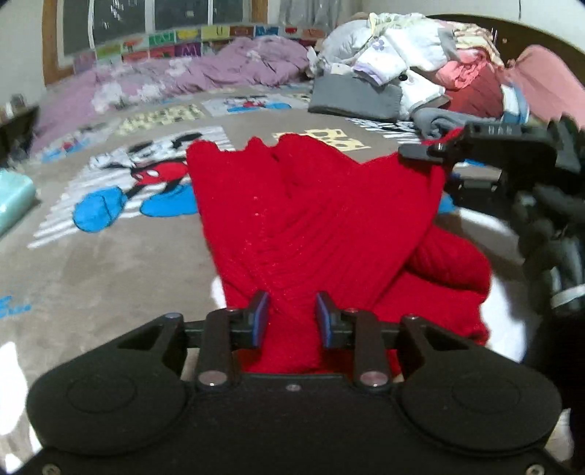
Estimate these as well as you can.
Operator: Distance of pixel column 304, row 407 from the lens?
Robot: 5.2 cm
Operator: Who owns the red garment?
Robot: The photo can't show who owns the red garment, so I can't tell.
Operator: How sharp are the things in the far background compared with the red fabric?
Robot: Somewhat blurrier than the red fabric.
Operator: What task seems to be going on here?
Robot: Robot grippers seem to be handling or folding a red garment on a patterned blanket.
Operator: Can you tell how far the grey-brown cartoon-mouse blanket at column 110, row 263 is from the camera?
Robot: 19.5 cm
Operator: Find the depth of the spot at column 219, row 69.
Robot: 124.6 cm
